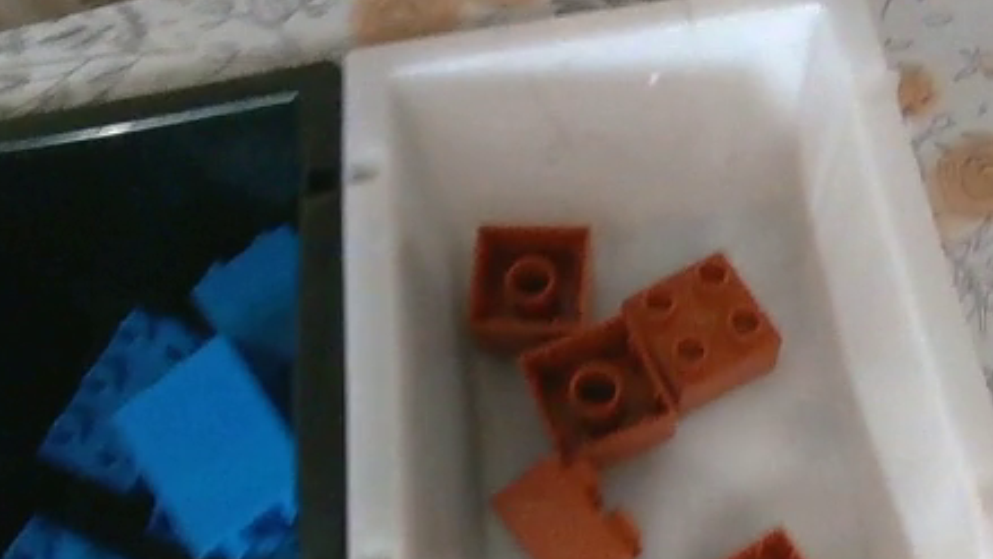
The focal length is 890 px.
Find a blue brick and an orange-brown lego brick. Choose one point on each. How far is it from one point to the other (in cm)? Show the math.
Blue brick: at (204, 431), depth ≈ 19.5 cm
Orange-brown lego brick: at (702, 327), depth ≈ 23.2 cm
Difference in the image plane ≈ 11.8 cm
Depth difference = 23.2 − 19.5 = 3.7 cm
Straight-line distance = √(difference in the image plane² + depth difference²) = √(11.8² + 3.7²) = 12.4 cm
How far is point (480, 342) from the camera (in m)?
0.243
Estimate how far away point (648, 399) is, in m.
0.230
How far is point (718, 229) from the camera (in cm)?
26.3
